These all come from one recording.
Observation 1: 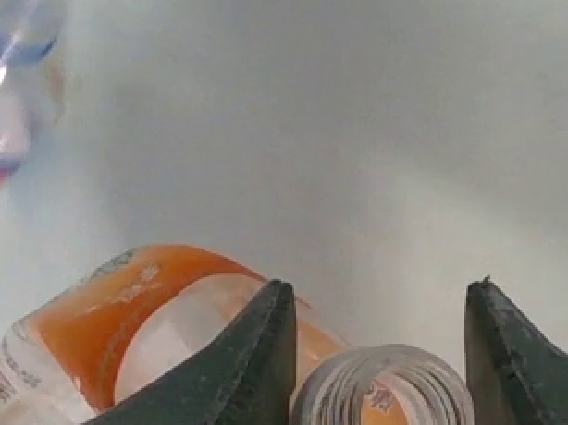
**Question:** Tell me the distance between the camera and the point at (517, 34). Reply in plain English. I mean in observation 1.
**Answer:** The point at (517, 34) is at a depth of 0.214 meters.

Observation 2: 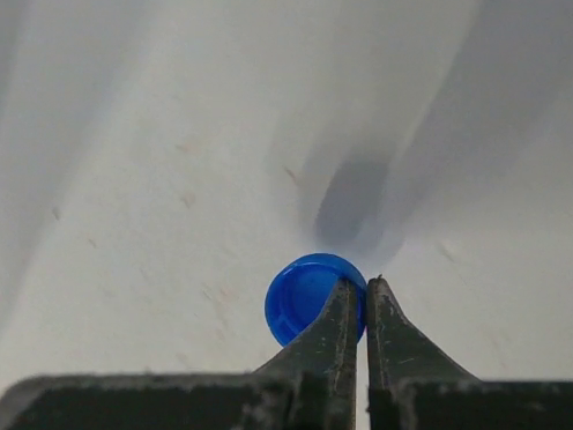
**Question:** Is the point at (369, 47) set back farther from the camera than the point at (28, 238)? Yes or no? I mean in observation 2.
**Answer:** no

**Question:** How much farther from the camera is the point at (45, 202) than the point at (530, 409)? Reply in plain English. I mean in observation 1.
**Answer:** The extra depth of the point at (45, 202) over the point at (530, 409) is 0.365 meters.

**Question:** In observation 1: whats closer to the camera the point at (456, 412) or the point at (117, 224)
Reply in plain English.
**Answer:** Of the point at (456, 412) and the point at (117, 224), nearest the camera position is the point at (456, 412).

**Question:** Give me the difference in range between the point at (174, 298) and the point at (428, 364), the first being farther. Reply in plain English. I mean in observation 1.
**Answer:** From the camera, the point at (174, 298) is more distant than the point at (428, 364) by 0.033 meters.

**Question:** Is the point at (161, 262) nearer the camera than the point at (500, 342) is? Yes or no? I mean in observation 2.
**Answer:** no

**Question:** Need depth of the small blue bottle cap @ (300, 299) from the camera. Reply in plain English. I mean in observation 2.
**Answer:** Along the camera's viewing axis, the small blue bottle cap @ (300, 299) is 0.144 meters out.

